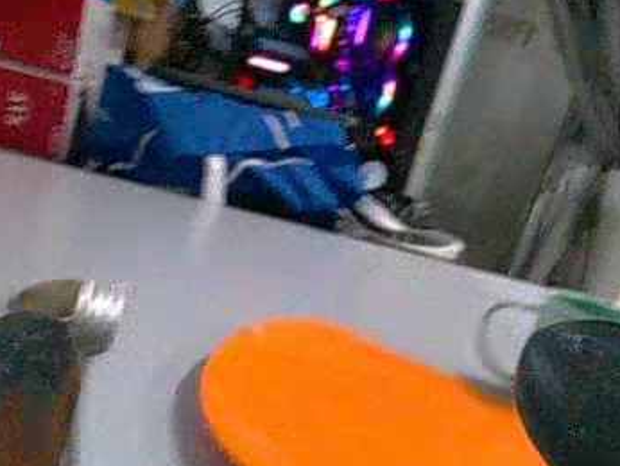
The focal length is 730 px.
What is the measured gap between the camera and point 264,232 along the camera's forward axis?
0.829 meters

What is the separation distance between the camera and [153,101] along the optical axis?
0.915m

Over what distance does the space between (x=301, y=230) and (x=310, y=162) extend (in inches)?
5.35

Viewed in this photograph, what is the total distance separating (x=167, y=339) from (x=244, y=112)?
56.3cm

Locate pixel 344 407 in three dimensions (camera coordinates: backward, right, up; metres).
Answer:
(-0.413, 0.020, -0.101)

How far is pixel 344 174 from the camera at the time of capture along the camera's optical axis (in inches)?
40.30

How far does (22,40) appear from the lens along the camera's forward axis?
0.899m

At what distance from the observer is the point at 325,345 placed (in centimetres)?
47.9

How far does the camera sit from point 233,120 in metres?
0.942

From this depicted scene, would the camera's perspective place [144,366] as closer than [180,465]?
No

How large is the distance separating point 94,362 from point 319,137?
65.3cm

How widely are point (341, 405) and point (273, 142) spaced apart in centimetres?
58.7

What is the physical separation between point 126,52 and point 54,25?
1.232 ft

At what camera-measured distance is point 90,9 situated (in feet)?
3.025

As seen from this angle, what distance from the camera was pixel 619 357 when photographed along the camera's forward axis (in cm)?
8.6

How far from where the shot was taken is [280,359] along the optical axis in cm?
44.0

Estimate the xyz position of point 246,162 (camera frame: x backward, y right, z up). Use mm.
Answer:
(-930, -82, 88)

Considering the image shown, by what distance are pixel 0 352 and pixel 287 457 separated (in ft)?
0.912

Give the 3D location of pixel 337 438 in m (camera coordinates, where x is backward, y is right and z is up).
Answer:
(-0.373, 0.014, -0.108)
